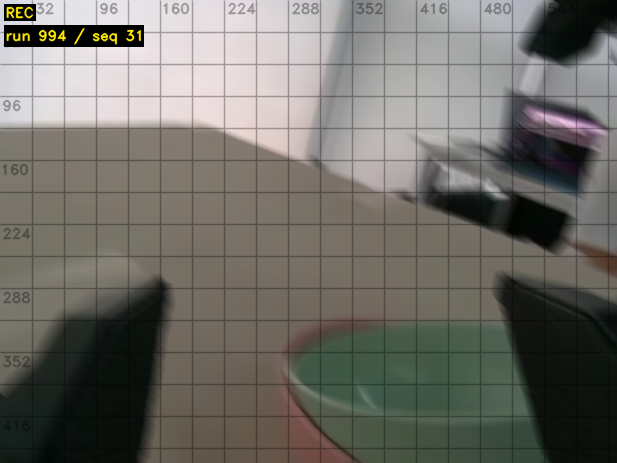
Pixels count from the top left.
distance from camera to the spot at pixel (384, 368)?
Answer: Its depth is about 11.2 inches.
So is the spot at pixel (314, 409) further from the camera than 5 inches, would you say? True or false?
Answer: True.
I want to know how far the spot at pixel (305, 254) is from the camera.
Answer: Estimated at 21.0 inches.
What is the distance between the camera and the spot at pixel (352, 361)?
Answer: Close to 11.0 inches.
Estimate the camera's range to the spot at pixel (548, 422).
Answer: Approximately 3.3 inches.
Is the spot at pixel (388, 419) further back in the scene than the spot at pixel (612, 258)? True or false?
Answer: False.
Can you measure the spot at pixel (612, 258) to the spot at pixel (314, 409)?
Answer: Roughly 36.5 inches.
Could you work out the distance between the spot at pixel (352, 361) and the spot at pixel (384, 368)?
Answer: Approximately 0.7 inches.
